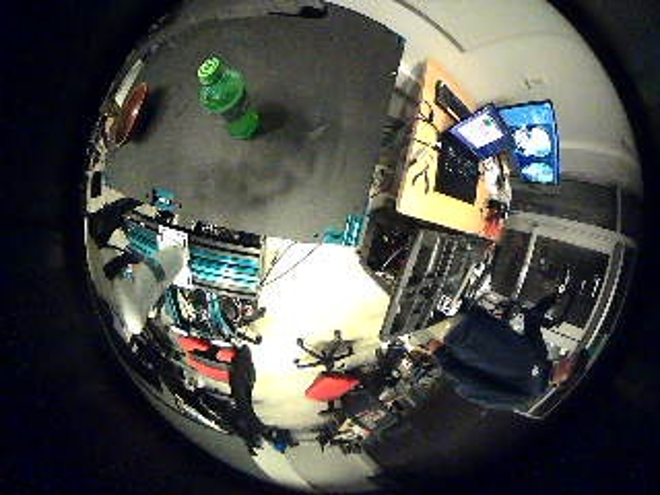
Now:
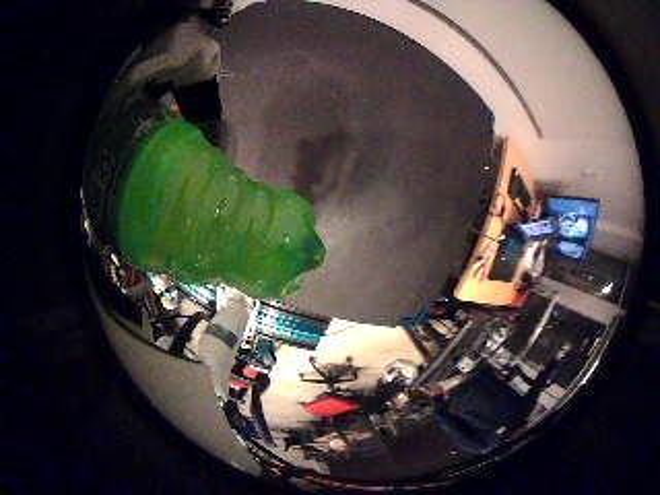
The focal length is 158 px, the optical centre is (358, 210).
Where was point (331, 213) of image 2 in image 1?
hidden
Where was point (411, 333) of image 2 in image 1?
[378, 285]
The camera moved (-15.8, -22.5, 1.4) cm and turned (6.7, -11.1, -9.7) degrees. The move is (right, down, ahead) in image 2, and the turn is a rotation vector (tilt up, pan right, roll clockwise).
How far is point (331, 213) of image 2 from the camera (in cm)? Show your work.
In image 1: hidden, so can't triangulate
Depth by eye: about 33.3 cm
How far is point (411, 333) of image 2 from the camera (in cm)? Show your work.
In image 1: (378, 285)
Lens distortion: too large to triangulate
Depth by eye: about 98.2 cm
